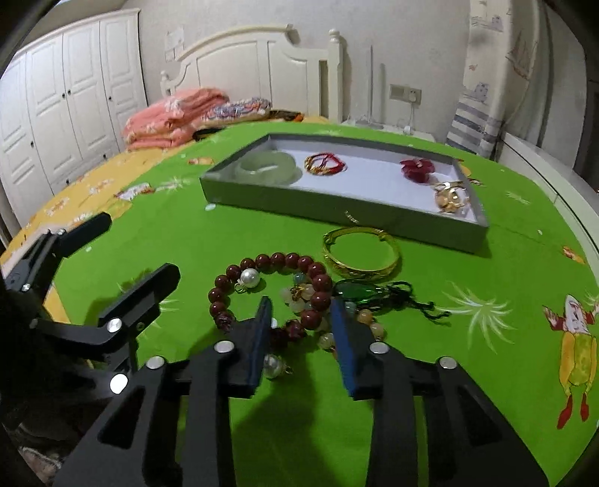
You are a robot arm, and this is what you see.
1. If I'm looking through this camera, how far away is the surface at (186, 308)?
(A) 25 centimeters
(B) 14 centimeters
B
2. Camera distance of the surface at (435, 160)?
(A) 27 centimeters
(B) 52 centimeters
A
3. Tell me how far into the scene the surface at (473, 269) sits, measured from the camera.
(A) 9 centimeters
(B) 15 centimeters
B
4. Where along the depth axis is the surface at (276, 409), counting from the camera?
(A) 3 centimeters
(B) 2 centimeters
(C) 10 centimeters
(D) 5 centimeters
C
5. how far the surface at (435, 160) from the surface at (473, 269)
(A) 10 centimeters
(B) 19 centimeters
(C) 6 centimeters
B
